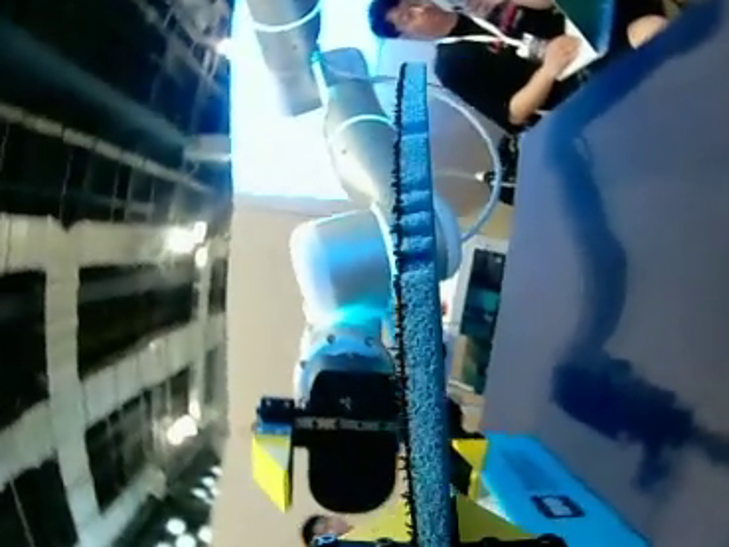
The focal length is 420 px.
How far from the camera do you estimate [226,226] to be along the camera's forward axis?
20.423ft

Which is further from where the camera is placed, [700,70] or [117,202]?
[117,202]

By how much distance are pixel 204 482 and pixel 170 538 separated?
1.17 m

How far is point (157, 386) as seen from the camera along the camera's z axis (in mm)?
5642

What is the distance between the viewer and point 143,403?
5.32 m

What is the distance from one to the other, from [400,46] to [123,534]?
6603 mm

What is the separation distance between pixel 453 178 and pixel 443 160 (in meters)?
0.11

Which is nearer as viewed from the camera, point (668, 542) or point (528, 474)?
point (668, 542)

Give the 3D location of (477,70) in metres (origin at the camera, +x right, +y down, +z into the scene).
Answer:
(0.354, -0.720, 1.296)

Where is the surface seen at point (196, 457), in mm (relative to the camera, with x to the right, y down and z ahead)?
(-2918, 2885, 6090)

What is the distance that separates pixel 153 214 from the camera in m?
5.22

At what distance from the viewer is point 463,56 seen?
130.2 cm

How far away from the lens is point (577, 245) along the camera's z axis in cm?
60.5

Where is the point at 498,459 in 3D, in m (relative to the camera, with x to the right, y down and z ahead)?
(0.187, 0.263, 0.530)

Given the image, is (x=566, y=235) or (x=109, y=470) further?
(x=109, y=470)

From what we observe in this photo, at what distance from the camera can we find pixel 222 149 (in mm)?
5748

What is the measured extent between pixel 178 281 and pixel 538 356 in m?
6.28

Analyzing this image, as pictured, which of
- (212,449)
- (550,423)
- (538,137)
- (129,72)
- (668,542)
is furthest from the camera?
(212,449)

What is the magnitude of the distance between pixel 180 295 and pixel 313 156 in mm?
4957

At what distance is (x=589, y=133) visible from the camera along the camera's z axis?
1.974 ft

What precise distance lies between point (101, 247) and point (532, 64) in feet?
16.14

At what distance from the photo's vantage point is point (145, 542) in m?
4.54

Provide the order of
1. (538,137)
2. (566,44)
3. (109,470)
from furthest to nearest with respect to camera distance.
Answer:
(109,470) → (566,44) → (538,137)
